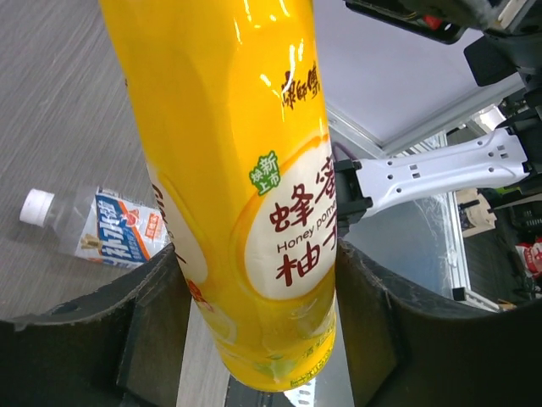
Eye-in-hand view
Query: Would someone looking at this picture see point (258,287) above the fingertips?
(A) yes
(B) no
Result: B
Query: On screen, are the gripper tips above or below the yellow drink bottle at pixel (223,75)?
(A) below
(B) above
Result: A
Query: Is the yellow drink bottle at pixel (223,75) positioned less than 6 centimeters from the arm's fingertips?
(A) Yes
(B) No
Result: B
